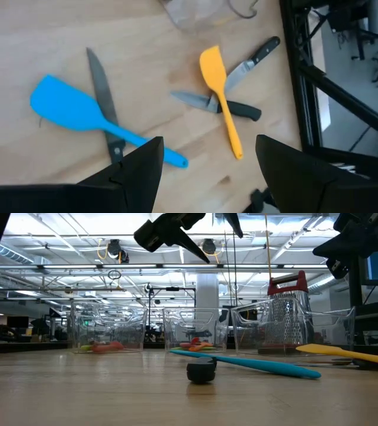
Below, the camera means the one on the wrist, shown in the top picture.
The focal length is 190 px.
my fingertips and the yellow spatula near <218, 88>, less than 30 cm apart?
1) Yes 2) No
1) Yes
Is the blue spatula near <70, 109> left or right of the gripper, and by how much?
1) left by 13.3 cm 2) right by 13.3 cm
1) left by 13.3 cm
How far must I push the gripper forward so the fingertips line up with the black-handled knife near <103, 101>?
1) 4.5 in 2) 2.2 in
1) 4.5 in
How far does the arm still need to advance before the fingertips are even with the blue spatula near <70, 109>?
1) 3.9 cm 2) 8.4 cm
2) 8.4 cm
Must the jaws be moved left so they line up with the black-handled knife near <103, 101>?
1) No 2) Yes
2) Yes
